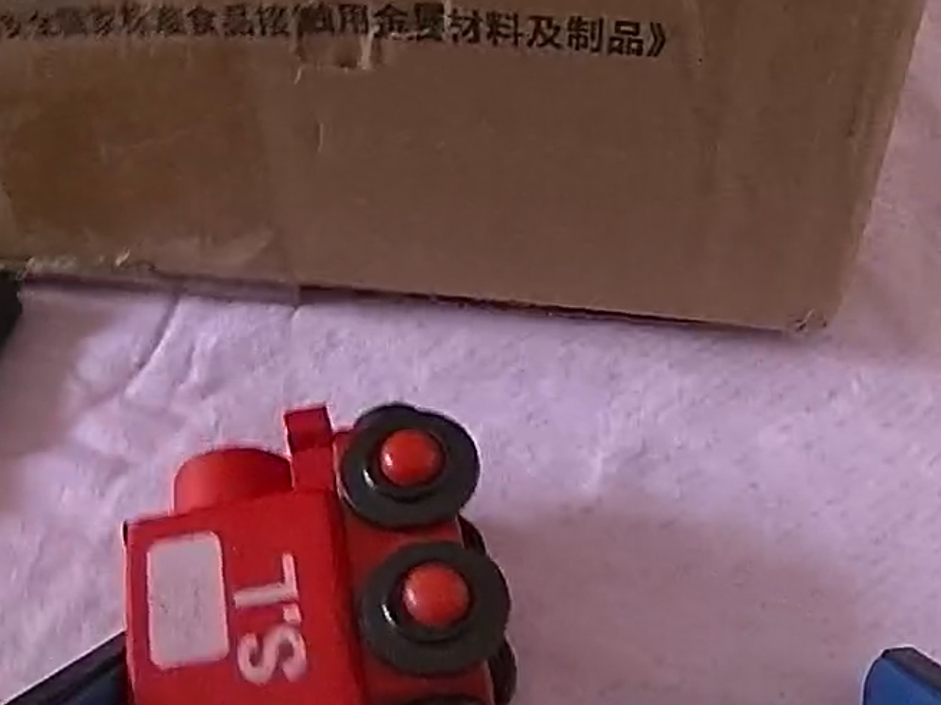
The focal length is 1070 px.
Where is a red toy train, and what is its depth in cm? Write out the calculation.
Position in the image: (315, 600)
Edge pixels: (127, 632), (503, 580)
Apparent size = √((503 − 127)² + (632 − 580)²) = 380 px
Real size ≈ 4.8 cm
Depth = focal length × real size / apparent size = 1070 × 4.8 / 380 = 13.5 cm
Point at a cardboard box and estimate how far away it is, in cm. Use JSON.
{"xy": [395, 95], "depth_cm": 15.4}
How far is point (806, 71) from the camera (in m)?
0.142
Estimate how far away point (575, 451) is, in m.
0.179
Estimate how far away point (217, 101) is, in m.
0.158
